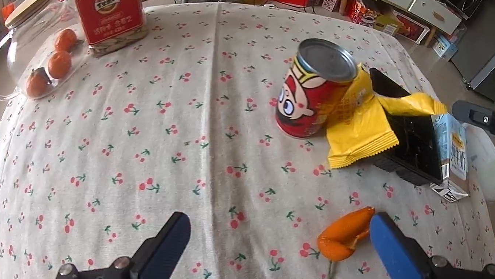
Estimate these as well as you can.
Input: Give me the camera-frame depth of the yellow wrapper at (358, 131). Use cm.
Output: Approx. 19.1 cm
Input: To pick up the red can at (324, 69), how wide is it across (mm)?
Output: Approx. 47 mm
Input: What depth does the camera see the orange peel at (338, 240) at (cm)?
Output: Approx. 16.4 cm
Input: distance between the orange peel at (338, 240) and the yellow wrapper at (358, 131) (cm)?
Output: Approx. 9.5 cm
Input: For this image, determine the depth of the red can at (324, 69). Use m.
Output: Approx. 0.156 m
